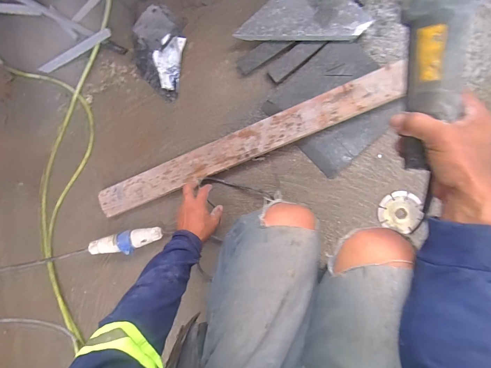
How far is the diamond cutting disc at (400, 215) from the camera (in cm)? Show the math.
Edges: (376, 213), (423, 214)
Actual span ≈ 11.3 cm
Apparent span = √((423 - 376)² + (214 - 213)²) = 47 px
Focal length ≈ 270 px
Depth = focal length × actual span / apparent span = 270 × 11.3 / 47 = 64.9 cm
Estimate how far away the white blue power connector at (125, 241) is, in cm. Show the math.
Edges: (89, 252), (163, 231)
Actual span ≈ 21.1 cm
Apparent span = √((163 - 89)² + (252 - 231)²) = 77 px
Depth = focal length × actual span / apparent span = 270 × 21.1 / 77 = 74.0 cm
